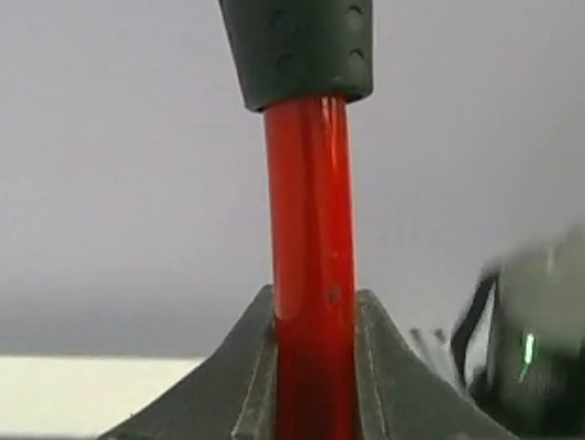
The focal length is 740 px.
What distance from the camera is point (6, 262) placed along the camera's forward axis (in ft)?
2.366

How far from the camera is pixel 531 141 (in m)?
0.749

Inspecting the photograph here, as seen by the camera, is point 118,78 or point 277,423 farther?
point 118,78

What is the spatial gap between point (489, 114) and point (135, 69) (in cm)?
34.3

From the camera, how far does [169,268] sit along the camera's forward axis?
0.756 metres

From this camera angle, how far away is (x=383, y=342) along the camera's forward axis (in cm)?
11.0

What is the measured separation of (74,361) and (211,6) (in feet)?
1.147

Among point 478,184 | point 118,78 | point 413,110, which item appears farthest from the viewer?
point 478,184

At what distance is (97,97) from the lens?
2.162ft

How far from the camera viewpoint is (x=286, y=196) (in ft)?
0.334

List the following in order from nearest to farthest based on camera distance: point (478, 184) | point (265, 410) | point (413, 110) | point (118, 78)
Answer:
point (265, 410) < point (118, 78) < point (413, 110) < point (478, 184)

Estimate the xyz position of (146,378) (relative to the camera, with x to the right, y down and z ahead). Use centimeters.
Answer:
(-13.5, 14.7, 69.8)

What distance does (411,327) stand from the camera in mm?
850

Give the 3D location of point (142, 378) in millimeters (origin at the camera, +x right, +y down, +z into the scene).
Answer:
(-138, 147, 697)

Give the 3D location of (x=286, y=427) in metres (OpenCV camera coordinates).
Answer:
(-0.001, 0.029, 0.105)

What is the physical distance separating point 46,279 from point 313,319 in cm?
68.0

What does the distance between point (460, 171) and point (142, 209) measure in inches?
12.68

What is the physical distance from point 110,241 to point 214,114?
165 millimetres

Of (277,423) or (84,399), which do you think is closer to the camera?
(277,423)

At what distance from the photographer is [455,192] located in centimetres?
76.6

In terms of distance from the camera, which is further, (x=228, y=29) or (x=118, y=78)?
(x=118, y=78)

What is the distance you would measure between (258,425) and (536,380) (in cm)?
22.5

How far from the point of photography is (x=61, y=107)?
2.158 feet
